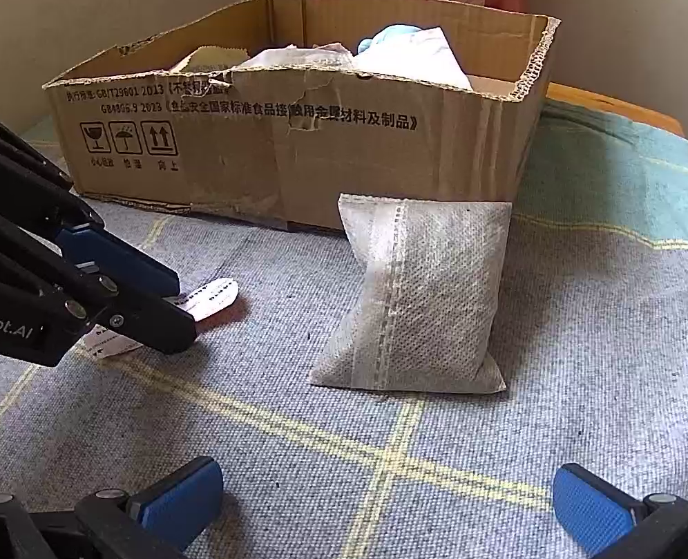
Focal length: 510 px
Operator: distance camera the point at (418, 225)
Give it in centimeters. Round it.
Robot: 18 cm
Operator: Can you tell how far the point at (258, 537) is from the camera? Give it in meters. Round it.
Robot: 0.13 m
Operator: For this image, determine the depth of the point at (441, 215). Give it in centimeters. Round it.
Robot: 18 cm
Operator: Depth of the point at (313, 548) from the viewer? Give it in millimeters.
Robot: 132 mm
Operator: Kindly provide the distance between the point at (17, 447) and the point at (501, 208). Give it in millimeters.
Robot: 205 mm
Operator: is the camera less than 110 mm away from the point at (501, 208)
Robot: No
